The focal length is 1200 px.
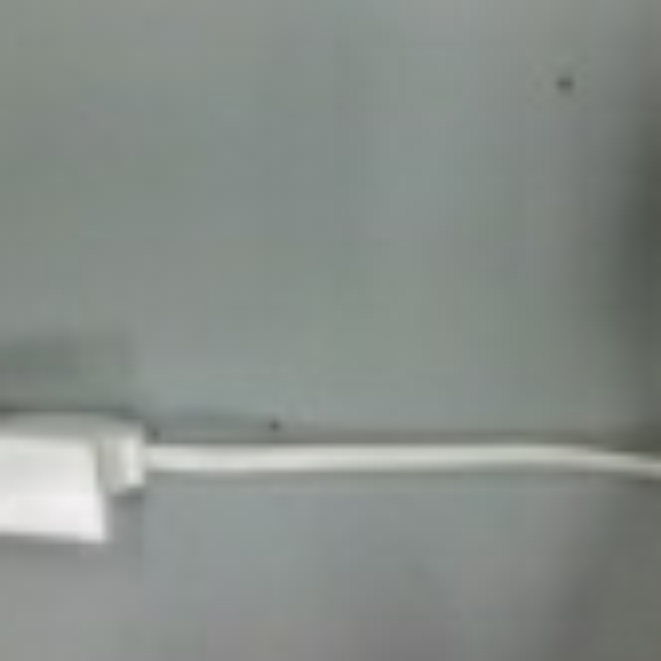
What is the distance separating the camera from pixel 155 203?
328 millimetres

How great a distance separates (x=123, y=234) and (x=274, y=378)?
0.058m

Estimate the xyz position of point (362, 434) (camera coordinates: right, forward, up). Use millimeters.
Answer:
(9, 346, -30)

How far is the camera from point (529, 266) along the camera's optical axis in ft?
1.085

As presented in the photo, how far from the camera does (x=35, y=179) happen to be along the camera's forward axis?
32.7 cm

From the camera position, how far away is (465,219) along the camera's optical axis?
1.074ft

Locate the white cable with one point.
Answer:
[426,457]

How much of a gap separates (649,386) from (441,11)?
0.388 feet

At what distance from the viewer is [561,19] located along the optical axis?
31.1 cm

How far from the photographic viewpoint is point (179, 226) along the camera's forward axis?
0.330 m

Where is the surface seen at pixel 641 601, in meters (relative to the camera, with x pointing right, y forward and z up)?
(0.094, 0.363, -0.082)

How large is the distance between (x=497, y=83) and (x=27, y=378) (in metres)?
0.154

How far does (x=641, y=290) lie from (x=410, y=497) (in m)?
0.089

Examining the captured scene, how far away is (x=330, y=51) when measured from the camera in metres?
0.315

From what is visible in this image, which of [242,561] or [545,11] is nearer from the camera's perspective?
[545,11]

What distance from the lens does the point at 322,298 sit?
0.336 meters

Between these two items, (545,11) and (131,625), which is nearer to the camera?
(545,11)
